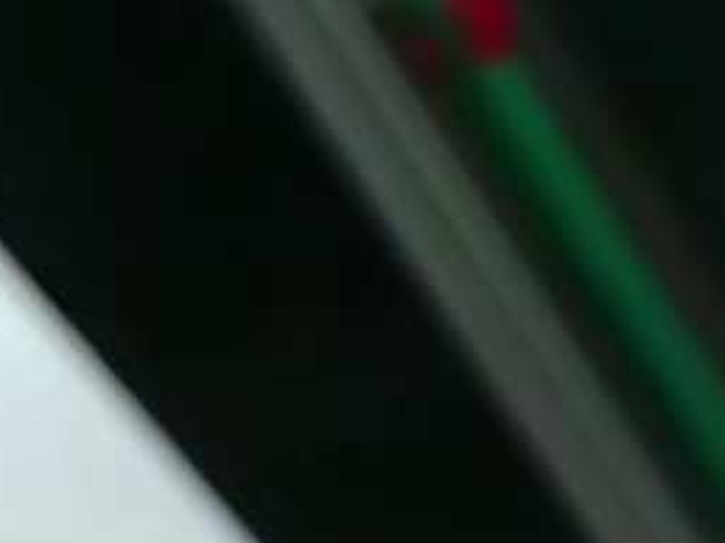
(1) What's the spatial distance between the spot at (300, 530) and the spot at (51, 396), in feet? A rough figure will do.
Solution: 6
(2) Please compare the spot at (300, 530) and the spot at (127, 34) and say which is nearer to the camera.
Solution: spot at (127, 34)
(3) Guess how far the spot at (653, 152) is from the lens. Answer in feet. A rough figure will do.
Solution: 8
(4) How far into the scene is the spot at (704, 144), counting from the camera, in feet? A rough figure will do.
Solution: 8
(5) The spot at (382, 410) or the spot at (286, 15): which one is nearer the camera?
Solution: spot at (286, 15)
